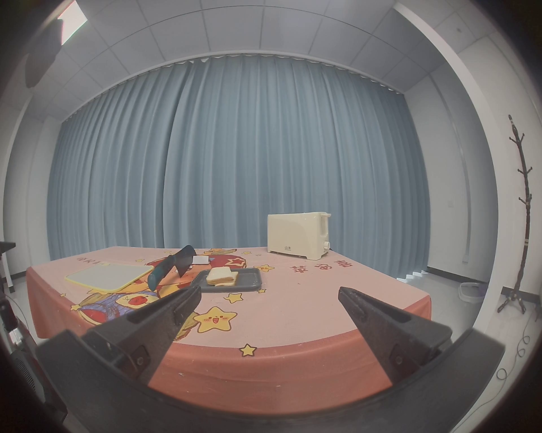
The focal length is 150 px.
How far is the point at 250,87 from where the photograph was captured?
1175 mm

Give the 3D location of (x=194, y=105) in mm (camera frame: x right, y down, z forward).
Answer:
(-751, -1091, 1112)

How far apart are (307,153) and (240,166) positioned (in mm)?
578

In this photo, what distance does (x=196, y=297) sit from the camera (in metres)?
0.08

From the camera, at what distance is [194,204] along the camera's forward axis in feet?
3.73

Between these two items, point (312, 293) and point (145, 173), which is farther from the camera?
point (145, 173)

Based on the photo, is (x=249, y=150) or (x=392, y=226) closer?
(x=249, y=150)

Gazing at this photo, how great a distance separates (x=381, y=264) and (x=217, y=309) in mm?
1738

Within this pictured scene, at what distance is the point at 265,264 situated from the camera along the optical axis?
44.4 cm

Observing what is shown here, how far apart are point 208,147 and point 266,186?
0.61 m

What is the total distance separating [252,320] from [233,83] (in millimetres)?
1842

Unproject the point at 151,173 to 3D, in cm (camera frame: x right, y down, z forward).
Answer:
(-107.8, -39.2, 107.1)

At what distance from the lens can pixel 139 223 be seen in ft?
3.45

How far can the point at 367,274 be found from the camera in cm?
32.0

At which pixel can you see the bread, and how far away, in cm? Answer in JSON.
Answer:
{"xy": [220, 274], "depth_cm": 29.5}

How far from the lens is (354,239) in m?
1.27

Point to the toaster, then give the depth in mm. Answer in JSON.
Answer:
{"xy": [298, 235], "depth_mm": 497}

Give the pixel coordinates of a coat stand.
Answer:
[528, 219]

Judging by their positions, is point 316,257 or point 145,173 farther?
point 145,173

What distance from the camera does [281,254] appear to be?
0.56m
